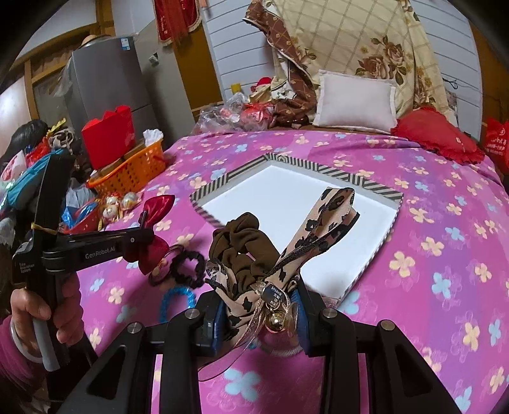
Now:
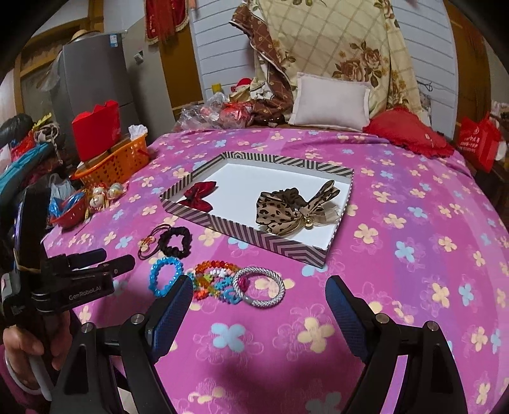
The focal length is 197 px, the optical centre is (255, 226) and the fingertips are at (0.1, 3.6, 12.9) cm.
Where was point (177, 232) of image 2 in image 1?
[190, 256]
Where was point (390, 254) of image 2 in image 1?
[426, 290]
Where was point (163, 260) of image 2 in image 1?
[175, 290]
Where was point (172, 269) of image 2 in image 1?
[184, 301]
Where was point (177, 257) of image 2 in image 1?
[190, 287]
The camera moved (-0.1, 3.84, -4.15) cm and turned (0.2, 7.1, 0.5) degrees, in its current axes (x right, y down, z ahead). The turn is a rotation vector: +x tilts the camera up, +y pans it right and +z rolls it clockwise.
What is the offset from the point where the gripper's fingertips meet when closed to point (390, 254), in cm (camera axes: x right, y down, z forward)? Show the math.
In image 1: (426, 290)
Lens distortion: too large to triangulate
Estimated depth ≈ 23.3 cm
Right of the camera ≈ 19.4 cm
Down from the camera ≈ 4.1 cm
Offset = (right, down, depth) - fingertips = (19.4, 4.1, 23.3) - (0.1, 3.6, 12.9) = (19.3, 0.5, 10.4) cm
If I closed now, would that point be between the fingertips? no
